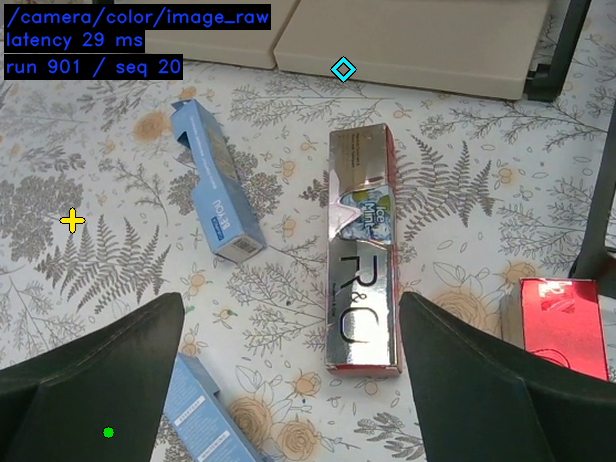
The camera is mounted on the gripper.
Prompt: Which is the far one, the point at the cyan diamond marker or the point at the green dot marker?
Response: The point at the cyan diamond marker.

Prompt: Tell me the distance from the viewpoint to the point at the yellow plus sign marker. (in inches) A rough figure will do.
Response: 18 inches.

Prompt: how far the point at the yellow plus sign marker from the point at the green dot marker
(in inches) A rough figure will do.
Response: 16 inches.

